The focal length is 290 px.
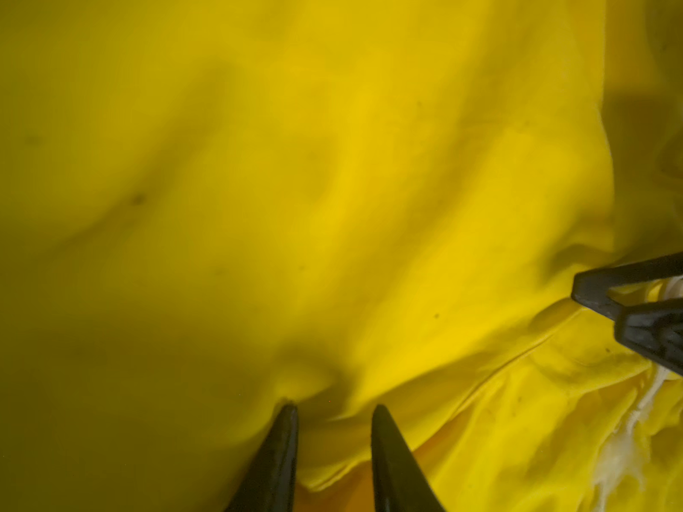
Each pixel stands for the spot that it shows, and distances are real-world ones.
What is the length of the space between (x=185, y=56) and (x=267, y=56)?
0.065ft

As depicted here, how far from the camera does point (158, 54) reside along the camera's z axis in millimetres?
68

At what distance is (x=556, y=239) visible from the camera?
130 millimetres

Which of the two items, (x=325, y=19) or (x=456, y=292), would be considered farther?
(x=456, y=292)

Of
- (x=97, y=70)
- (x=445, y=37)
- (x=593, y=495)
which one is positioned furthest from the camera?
(x=593, y=495)

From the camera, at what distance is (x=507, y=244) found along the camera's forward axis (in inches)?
4.55

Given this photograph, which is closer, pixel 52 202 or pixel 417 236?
pixel 52 202

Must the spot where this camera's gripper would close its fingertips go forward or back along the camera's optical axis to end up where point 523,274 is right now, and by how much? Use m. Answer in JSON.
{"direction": "forward", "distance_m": 0.029}

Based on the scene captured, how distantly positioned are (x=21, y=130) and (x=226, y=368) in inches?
2.94

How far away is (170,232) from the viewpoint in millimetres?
77

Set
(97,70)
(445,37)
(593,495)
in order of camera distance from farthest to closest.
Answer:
(593,495), (445,37), (97,70)

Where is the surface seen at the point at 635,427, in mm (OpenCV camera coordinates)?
(192, 105, 189)

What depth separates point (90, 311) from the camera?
76 millimetres

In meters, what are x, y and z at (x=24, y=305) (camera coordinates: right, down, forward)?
(-0.080, 0.012, 0.070)

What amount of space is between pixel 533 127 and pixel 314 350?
0.12 metres

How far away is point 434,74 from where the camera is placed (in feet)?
0.32

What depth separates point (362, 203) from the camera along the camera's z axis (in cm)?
9.4

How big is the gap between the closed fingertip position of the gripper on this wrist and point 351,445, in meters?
0.02

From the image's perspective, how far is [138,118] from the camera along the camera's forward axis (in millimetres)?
69

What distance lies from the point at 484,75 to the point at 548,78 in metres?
0.03

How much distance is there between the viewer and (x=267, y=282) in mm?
90

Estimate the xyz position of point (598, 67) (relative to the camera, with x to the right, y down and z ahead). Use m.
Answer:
(0.113, -0.077, 0.129)

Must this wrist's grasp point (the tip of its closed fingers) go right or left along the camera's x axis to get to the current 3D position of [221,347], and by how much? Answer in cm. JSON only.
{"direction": "left", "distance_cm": 3.5}

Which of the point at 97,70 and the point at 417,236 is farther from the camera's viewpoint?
the point at 417,236

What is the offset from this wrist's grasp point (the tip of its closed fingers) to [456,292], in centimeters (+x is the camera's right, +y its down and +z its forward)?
(4.6, -3.9, 1.6)

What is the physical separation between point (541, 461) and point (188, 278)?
0.19m

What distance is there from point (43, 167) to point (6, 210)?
13 mm
